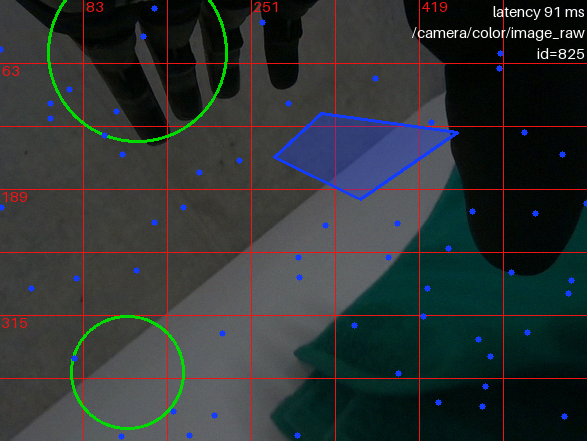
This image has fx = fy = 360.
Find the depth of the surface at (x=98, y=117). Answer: 0.557 meters
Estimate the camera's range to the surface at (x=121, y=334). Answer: 0.566 meters
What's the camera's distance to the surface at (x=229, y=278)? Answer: 0.572 meters
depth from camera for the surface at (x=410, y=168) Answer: 0.595 meters
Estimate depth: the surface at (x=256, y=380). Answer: 0.333 meters
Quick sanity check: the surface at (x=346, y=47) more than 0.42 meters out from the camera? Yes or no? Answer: Yes
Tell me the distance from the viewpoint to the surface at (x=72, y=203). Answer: 0.540 meters
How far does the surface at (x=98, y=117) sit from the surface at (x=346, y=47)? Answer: 0.515 meters
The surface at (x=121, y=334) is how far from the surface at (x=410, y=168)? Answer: 0.538 meters
